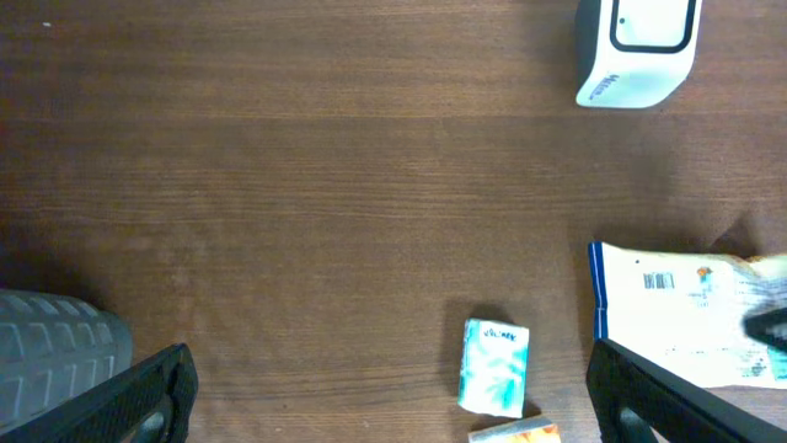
Can the hand, opened 3 cm, get around the green packet @ (x=493, y=373)?
A: No B: Yes
A
what's the real distance the white scanner @ (x=635, y=32) to the green packet @ (x=493, y=373)
A: 23.3 cm B: 45.8 cm C: 32.7 cm
C
